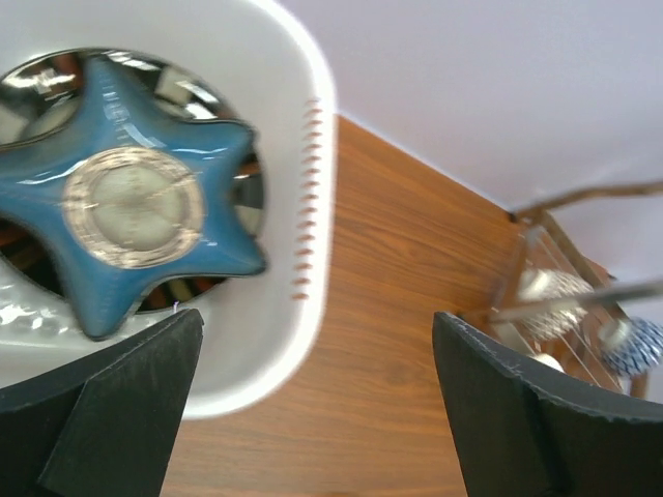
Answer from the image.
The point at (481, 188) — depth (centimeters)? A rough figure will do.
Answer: Looks like 70 cm.
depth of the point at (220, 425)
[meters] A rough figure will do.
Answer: The camera is 0.38 m from the point at (220, 425).
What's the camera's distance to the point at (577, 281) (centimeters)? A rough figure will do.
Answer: 56 cm, roughly.
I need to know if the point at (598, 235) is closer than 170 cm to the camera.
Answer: Yes.
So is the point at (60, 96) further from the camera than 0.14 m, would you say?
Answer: Yes.
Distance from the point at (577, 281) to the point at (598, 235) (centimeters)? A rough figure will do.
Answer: Around 29 cm, point to point.
